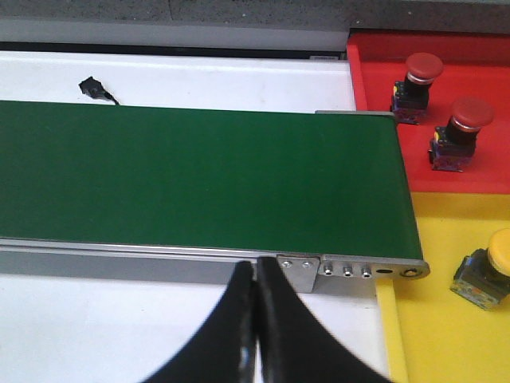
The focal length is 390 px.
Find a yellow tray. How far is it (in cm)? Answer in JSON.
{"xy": [441, 338], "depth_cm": 32.3}
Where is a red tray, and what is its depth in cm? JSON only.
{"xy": [476, 60], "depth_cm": 51.9}
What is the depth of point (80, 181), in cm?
33.4
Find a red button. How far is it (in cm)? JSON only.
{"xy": [424, 65], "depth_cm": 40.9}
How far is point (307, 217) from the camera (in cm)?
31.3
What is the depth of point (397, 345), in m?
0.30
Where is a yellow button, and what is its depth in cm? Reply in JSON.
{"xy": [500, 239], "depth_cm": 29.1}
